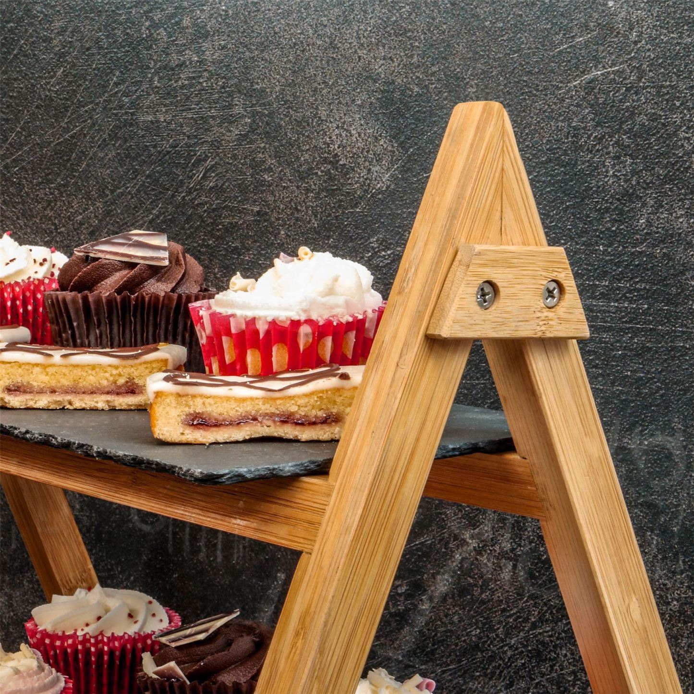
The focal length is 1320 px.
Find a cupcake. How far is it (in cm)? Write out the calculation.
Position in the image: (290, 317)
Endpoints: (200, 338), (380, 296)
Size in pixels = √((380 - 200)² + (338 - 296)²) = 185 px
Actual size ≈ 6.8 cm
Depth = focal length · actual size / size in pixels = 1320 · 6.8 / 185 = 48.5 cm
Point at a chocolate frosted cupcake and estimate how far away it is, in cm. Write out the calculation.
Position in the image: (128, 295)
Endpoints: (45, 300), (213, 292)
Size in pixels = √((213 - 45)² + (300 - 292)²) = 168 px
Actual size ≈ 7.0 cm
Depth = focal length · actual size / size in pixels = 1320 · 7.0 / 168 = 55.0 cm
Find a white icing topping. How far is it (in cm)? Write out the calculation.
Position in the image: (263, 381)
Endpoints: (147, 387), (359, 379)
Size in pixels = √((359 - 147)² + (387 - 379)²) = 212 px
Actual size ≈ 7.2 cm
Depth = focal length · actual size / size in pixels = 1320 · 7.2 / 212 = 44.8 cm
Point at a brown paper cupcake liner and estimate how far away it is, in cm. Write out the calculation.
Position in the image: (124, 321)
Endpoints: (48, 313), (193, 326)
Size in pixels = √((193 - 48)² + (326 - 313)²) = 146 px
Actual size ≈ 6.1 cm
Depth = focal length · actual size / size in pixels = 1320 · 6.1 / 146 = 55.2 cm
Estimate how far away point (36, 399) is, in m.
0.514
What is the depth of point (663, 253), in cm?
63.1
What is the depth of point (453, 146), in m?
0.417
